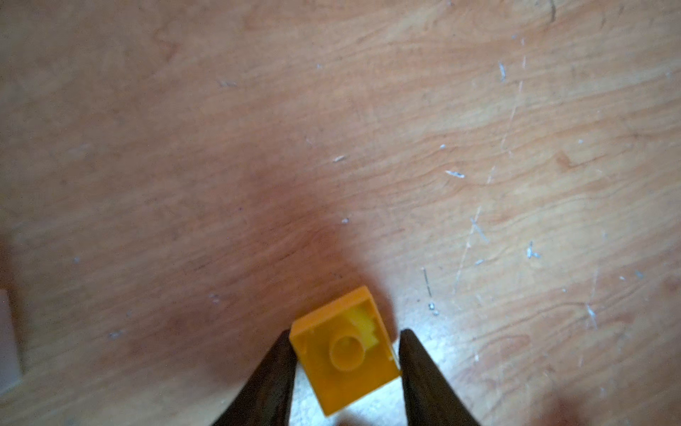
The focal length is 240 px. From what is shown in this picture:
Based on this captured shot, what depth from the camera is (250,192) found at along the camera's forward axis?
0.302 ft

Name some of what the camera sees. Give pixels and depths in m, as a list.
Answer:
- small yellow lego brick [345,351]: 0.086 m

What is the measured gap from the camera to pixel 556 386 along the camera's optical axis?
0.366 ft

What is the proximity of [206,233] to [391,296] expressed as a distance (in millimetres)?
77

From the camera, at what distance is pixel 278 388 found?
0.078 m

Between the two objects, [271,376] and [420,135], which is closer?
[271,376]

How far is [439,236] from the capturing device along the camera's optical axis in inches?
4.02

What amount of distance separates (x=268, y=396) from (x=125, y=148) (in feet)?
0.306

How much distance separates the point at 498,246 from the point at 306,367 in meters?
0.092

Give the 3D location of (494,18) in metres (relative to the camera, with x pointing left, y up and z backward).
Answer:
(-0.065, 0.075, -0.102)

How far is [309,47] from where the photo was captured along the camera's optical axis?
0.093m

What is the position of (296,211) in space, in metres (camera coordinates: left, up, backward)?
(0.019, -0.002, -0.094)

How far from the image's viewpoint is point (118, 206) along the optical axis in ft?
0.283

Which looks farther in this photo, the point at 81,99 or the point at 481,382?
the point at 481,382

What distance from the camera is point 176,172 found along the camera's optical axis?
8.8cm

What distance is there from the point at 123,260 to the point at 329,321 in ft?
0.256

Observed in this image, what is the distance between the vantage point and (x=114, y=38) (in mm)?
84
